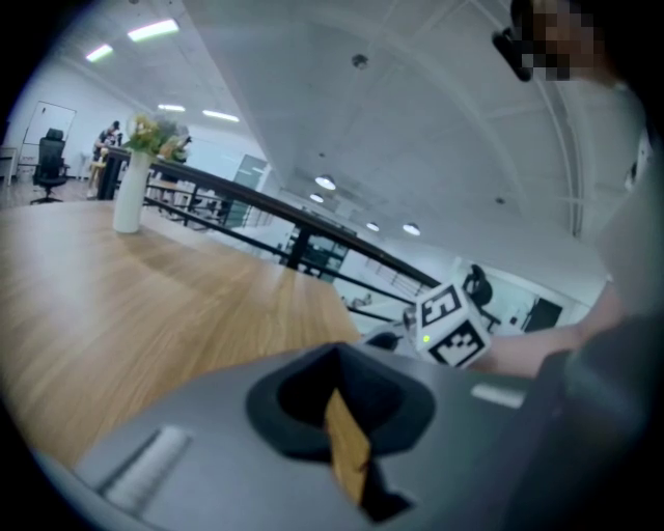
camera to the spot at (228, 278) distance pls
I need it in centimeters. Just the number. 36.8
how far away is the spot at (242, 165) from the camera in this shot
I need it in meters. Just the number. 3.777
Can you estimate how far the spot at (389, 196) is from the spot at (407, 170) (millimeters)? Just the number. 1392
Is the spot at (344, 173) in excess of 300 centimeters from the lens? Yes
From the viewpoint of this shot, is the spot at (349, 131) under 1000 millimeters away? No
